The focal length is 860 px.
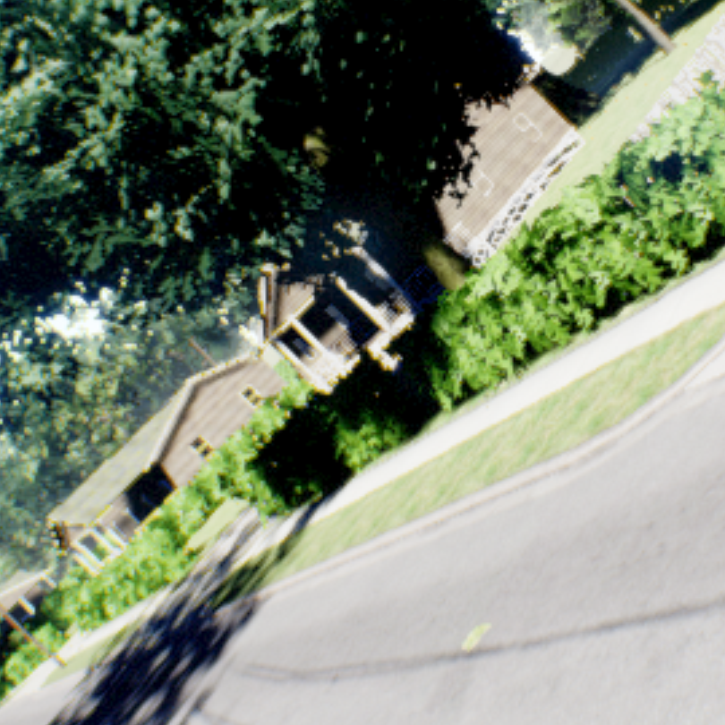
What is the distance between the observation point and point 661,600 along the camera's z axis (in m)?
7.33

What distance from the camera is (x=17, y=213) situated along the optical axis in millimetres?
15679

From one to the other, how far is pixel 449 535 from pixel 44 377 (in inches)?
347

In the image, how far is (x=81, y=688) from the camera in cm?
3762

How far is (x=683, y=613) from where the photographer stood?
273 inches

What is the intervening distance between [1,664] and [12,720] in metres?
20.8

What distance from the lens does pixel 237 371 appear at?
6538 centimetres

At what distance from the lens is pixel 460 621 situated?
10.7 meters

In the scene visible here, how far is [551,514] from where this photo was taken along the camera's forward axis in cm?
1071

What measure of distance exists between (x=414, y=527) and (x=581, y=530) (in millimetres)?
5691

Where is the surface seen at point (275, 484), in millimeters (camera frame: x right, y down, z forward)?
(-2337, 3293, 26808)

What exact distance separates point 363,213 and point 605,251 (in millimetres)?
6484

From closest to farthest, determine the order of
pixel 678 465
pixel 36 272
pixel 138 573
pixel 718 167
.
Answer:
pixel 678 465 → pixel 718 167 → pixel 36 272 → pixel 138 573

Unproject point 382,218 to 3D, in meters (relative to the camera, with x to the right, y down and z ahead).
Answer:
(0.48, -3.17, 18.52)

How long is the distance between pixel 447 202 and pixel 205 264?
78.4 feet

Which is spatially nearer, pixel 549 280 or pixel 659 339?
pixel 659 339

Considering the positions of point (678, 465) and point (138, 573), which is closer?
point (678, 465)

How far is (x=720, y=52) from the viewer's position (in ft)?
74.3

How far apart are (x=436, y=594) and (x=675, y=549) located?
16.1ft

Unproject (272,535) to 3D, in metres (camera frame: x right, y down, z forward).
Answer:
(-2.37, 4.71, 26.85)

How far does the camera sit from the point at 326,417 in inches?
892

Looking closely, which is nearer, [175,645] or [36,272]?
[36,272]

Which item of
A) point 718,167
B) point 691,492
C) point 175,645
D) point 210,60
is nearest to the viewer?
point 691,492
